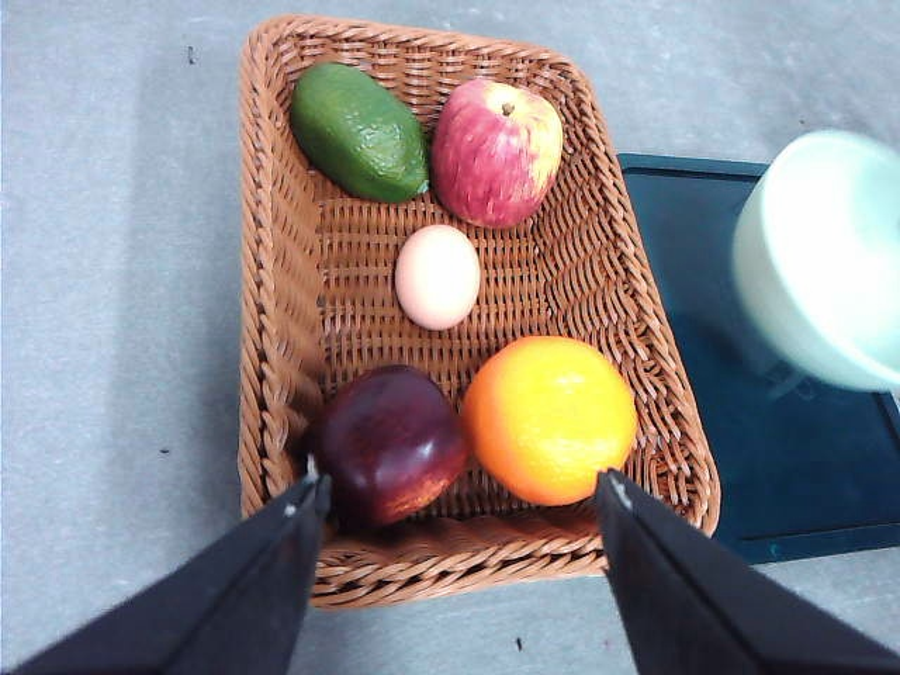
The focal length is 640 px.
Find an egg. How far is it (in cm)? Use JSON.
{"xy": [439, 267], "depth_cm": 31.1}
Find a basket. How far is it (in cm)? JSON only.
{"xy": [567, 273], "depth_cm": 35.9}
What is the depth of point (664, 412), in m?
0.297
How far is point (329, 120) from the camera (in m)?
0.324
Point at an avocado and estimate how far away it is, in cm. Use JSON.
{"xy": [360, 137], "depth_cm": 32.4}
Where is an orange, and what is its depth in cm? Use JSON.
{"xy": [549, 407], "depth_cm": 26.7}
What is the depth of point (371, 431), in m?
0.243
